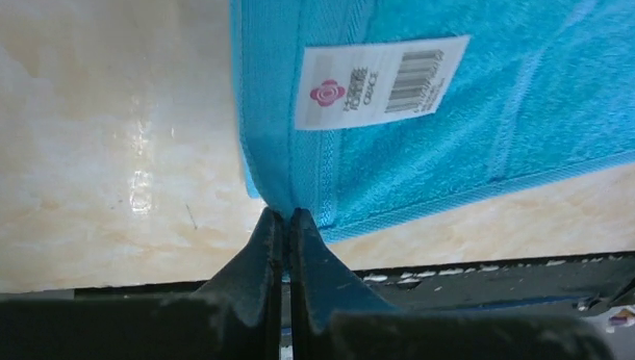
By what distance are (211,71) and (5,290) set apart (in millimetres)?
160

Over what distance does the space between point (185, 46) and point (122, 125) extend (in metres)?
0.04

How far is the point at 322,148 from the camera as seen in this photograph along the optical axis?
16.7 cm

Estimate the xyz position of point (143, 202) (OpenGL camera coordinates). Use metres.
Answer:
(-0.074, -0.009, -0.187)

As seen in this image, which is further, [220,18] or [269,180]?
[269,180]

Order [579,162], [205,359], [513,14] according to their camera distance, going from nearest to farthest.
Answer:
[205,359] → [513,14] → [579,162]

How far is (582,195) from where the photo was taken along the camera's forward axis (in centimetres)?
28.4

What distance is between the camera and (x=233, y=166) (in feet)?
0.61

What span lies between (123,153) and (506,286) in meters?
0.32

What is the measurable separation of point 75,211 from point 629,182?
1.016 feet

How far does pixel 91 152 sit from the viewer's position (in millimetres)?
159

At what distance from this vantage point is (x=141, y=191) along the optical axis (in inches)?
7.17

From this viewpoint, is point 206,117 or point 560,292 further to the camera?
point 560,292

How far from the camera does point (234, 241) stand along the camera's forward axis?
0.744 ft

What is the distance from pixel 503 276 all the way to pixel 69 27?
0.33 meters

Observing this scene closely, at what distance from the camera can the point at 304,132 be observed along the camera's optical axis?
0.526 feet

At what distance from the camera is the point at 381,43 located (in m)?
0.15

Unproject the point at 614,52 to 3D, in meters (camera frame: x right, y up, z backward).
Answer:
(0.119, 0.051, -0.185)

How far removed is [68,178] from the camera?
0.17 m

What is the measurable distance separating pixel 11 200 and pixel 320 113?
12.4cm

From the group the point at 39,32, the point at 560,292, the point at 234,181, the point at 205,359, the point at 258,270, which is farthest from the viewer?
the point at 560,292

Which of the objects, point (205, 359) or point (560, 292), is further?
point (560, 292)

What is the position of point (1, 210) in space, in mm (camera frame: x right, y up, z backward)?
(-125, -12, -169)
